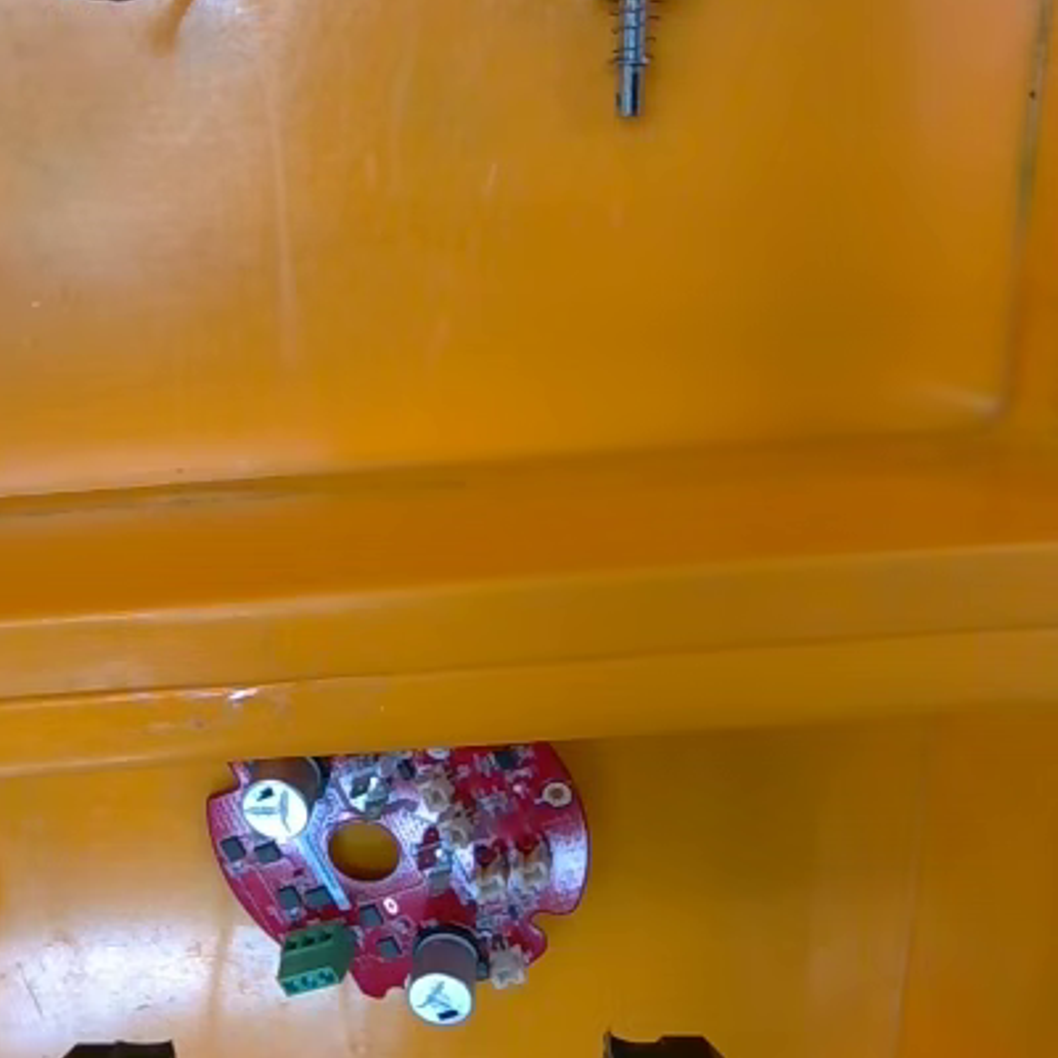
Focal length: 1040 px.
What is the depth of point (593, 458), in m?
0.227
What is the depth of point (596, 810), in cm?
25.7
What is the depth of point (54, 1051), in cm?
28.0
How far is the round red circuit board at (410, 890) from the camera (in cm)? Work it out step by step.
True span ≈ 8.8 cm
Edge pixels: (235, 901), (589, 879)
Span in pixels = √((589 − 235)² + (901 − 879)²) = 355 px
Distance = focal length × true span ÷ span in pixels = 1040 × 8.8 ÷ 355 = 25.8 cm
